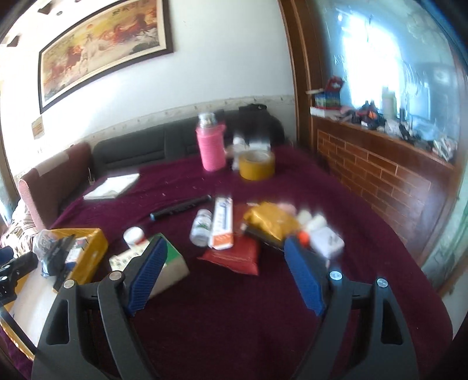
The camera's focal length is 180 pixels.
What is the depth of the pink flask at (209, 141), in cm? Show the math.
Real size: about 7.9 cm
Edge pixels: (198, 142), (223, 141)
Size in the image = sqrt((223 - 198)^2 + (142 - 141)^2) = 25 px
Depth = focal length * real size / size in the image = 180 * 7.9 / 25 = 56.9 cm
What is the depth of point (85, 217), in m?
0.421
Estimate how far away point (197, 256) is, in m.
0.275
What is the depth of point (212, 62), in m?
1.366
